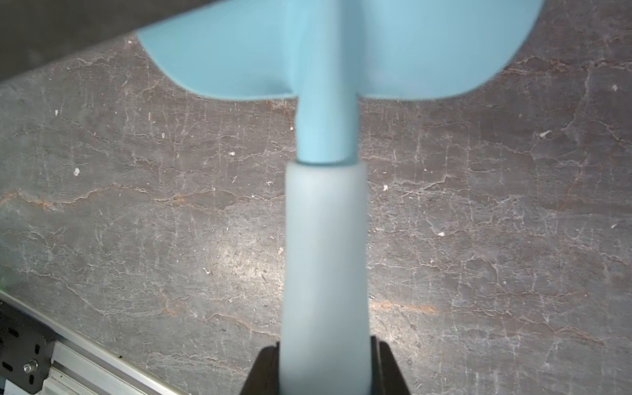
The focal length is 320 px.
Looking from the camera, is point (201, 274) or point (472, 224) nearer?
point (472, 224)

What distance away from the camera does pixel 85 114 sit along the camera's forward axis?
0.312m

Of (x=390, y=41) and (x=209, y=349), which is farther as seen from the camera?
(x=209, y=349)

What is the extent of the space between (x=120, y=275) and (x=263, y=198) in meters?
0.172

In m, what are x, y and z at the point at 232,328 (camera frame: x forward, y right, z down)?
(0.292, -0.076, 0.111)

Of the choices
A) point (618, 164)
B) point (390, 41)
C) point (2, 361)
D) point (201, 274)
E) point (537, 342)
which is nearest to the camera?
point (390, 41)

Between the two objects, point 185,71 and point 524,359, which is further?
point 524,359

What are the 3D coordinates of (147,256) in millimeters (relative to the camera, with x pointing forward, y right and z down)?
(309, -163, 52)

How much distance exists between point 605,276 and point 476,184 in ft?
0.337

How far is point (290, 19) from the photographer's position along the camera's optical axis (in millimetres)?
61

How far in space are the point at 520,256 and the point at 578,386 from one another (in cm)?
9.5

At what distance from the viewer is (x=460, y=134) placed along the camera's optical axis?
23.2 centimetres

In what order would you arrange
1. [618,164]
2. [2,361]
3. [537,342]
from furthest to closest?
1. [2,361]
2. [537,342]
3. [618,164]

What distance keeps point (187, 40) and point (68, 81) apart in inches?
13.34

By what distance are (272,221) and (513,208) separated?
0.187 metres

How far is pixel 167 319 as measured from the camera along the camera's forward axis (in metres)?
0.309

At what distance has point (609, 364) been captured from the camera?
221 mm

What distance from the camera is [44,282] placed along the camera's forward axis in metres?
0.344

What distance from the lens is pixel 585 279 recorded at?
0.220 m

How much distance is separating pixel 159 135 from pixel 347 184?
27.9 centimetres

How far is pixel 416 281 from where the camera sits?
0.248 m

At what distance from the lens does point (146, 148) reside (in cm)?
29.8

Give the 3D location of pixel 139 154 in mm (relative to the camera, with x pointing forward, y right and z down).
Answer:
(301, -167, -38)
